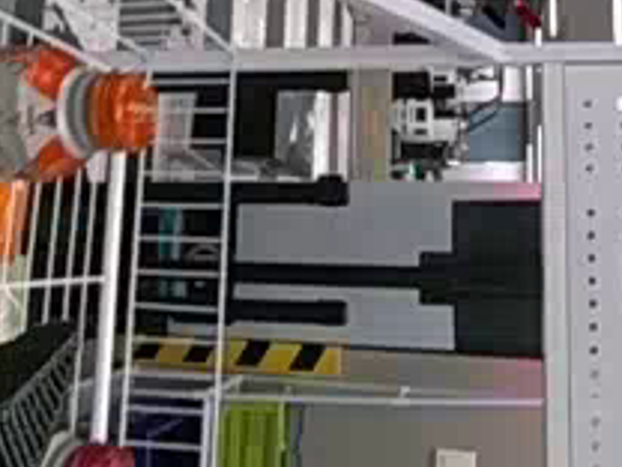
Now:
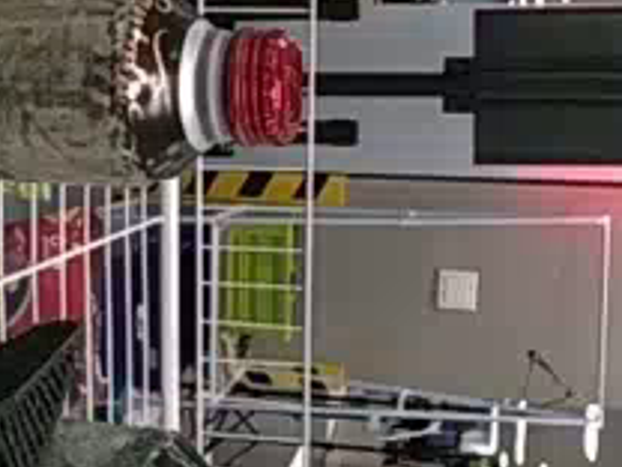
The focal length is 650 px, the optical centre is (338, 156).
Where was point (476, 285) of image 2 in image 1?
[474, 466]
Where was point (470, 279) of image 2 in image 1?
[468, 460]
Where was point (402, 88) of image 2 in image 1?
[382, 279]
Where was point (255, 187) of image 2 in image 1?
[254, 355]
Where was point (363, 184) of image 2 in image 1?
[357, 357]
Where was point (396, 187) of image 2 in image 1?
[392, 359]
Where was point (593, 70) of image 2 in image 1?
hidden
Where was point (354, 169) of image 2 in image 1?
[348, 341]
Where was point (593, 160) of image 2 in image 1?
hidden
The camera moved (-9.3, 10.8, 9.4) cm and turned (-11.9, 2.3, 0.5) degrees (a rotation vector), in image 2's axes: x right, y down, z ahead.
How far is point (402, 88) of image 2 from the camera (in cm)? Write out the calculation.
Match in image 1: (382, 279)
Lens distortion: small
With the camera's turn undone = (382, 279) rotated by (11.9, -2.3, -0.5) degrees = (356, 142)
Shift in y = 142 - 88 = 54 px
Pixels from centre = 142 - 156 = -14 px
Depth = (focal length * move down - pixels from centre * move ahead) / shift = (650 * 10.8 - (-14) * 9.4) / 54 = (7020 - (-131.6)) / 54 = 7151.6 / 54 = 132.4 cm
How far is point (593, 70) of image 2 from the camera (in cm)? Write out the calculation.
Match in image 1: hidden, so can't triangulate
Estimated depth ≈ 128.4 cm
